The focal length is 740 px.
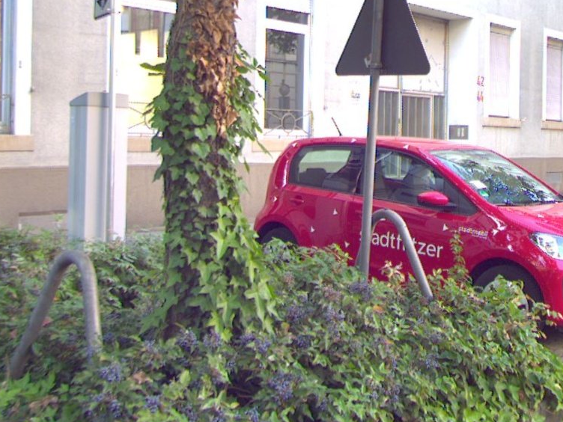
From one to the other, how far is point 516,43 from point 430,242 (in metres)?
11.3

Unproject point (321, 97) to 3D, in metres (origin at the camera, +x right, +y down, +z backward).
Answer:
(0.66, -1.76, -11.90)

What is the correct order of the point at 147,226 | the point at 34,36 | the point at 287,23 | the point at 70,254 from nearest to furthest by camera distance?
1. the point at 70,254
2. the point at 34,36
3. the point at 147,226
4. the point at 287,23

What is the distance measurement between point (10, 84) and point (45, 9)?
0.92 m

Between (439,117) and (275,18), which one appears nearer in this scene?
(275,18)

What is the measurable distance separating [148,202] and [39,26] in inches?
98.8

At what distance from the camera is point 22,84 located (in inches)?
343

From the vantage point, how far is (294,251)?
23.2 feet

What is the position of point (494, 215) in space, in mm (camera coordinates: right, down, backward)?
(1625, 29, -5565)

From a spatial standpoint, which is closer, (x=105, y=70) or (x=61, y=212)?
(x=61, y=212)

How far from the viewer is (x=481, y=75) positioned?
14.9 meters

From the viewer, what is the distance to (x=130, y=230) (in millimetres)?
9604

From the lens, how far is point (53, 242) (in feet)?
19.3

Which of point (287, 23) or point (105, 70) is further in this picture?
point (105, 70)

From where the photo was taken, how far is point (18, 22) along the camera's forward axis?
863 centimetres

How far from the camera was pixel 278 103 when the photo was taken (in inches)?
543

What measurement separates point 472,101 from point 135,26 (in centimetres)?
791

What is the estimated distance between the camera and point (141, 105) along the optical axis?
1015cm

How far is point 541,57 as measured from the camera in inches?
648

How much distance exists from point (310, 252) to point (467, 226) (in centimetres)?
169

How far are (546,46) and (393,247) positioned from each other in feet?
40.4

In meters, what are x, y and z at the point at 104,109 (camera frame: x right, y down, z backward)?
(-8.33, -4.67, -35.72)

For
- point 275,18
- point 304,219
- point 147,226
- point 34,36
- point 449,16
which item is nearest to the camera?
point 304,219
